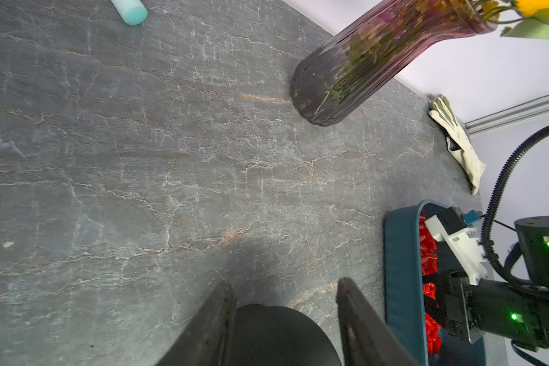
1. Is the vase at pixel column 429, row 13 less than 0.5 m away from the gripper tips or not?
Yes.
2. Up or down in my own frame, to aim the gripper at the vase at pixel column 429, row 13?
Up.
